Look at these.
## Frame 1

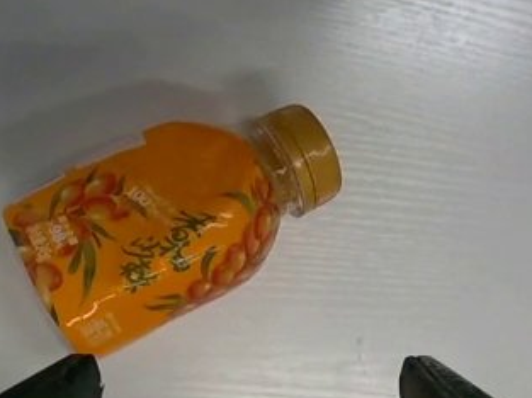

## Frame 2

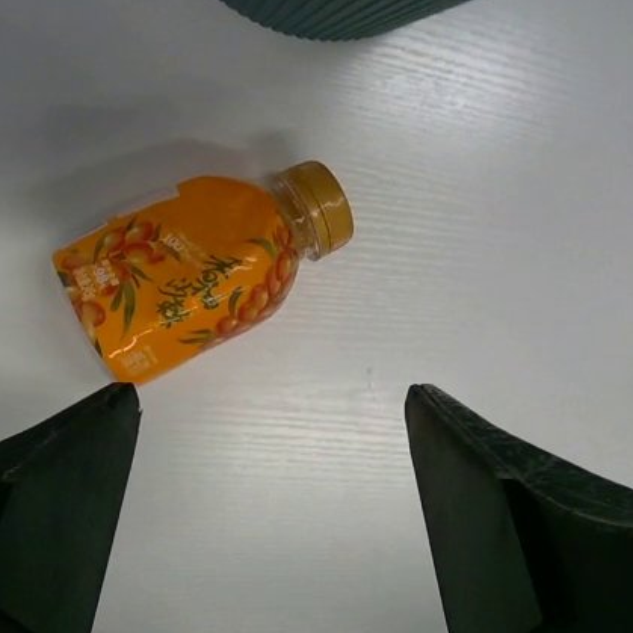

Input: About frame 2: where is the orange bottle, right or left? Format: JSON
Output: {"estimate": "left"}
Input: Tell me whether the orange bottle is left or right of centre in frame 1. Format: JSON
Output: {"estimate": "left"}
